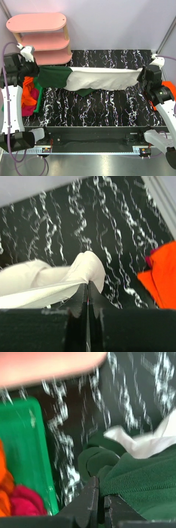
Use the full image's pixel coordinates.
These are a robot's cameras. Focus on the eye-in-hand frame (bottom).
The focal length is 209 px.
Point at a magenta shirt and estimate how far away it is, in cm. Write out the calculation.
Location: (28, 500)
Edge pixels: (10, 500), (43, 500)
Size in pixels = 43 - 10 = 33 px
Actual size ≈ 6.1 cm
Depth = focal length * actual size / size in pixels = 209 * 6.1 / 33 = 38.6 cm
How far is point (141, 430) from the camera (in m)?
0.491
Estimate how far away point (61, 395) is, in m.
0.487
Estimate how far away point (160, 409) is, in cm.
50.6
